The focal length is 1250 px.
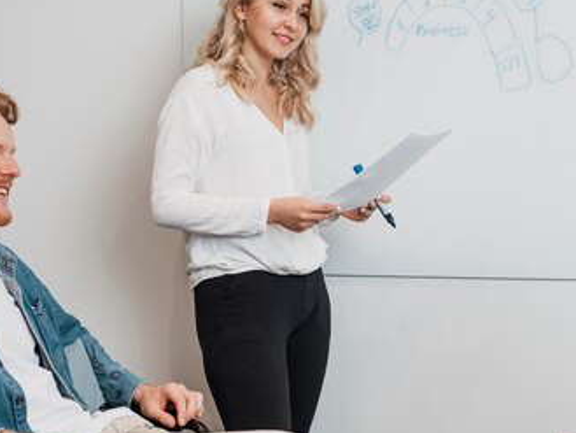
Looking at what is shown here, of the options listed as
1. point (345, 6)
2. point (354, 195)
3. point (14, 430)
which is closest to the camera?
point (14, 430)

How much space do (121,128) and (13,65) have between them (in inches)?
16.9

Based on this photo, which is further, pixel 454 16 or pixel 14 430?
pixel 454 16

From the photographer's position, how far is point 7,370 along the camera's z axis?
2448mm

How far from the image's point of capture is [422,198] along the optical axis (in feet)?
11.9

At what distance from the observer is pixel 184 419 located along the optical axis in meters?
2.57

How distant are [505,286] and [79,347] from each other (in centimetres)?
138

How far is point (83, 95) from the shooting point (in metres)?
3.98

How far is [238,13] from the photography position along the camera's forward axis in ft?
11.0

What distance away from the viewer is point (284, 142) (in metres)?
3.36

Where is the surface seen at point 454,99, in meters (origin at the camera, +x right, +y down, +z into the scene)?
(0.48, -0.34, 3.60)

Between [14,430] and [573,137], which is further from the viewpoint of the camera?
[573,137]

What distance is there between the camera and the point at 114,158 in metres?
3.97

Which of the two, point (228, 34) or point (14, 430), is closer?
point (14, 430)

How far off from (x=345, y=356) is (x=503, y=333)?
1.60 ft

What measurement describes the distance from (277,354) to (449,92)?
3.14 feet

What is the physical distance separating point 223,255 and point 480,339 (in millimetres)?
850

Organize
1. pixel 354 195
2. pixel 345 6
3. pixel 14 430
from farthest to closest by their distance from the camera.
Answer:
1. pixel 345 6
2. pixel 354 195
3. pixel 14 430

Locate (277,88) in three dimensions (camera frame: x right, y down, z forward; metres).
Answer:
(-0.03, -0.35, 3.44)

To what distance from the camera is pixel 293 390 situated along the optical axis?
3.39 m

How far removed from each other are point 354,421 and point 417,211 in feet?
2.20

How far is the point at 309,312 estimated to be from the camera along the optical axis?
131 inches

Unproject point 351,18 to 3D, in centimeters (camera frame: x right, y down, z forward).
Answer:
(18, -58, 367)
